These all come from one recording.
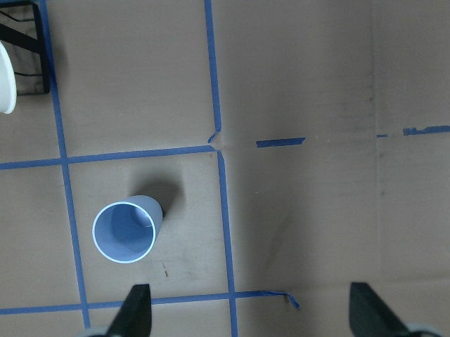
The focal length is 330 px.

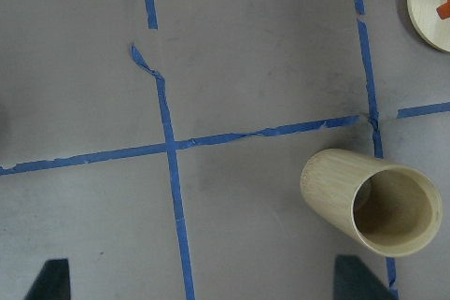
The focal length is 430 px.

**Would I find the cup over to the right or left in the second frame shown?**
Right

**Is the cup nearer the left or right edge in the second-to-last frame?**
Left

